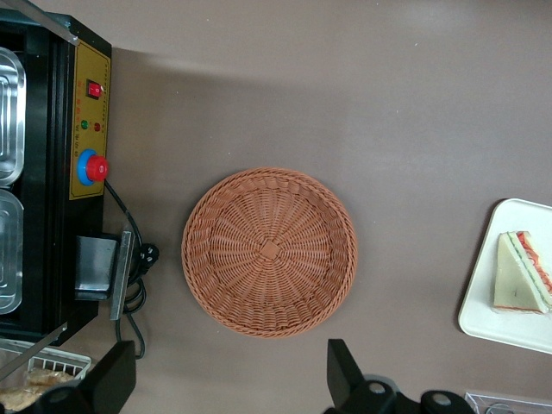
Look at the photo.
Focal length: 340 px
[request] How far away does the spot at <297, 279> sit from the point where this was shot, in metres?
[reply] 0.597 metres
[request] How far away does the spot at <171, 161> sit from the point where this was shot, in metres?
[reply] 0.585 metres
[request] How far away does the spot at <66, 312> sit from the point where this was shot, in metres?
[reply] 0.520 metres
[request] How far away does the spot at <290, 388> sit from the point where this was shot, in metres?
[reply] 0.643 metres
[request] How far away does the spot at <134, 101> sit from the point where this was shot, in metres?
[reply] 0.572 metres
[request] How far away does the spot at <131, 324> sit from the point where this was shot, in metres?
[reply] 0.621 metres
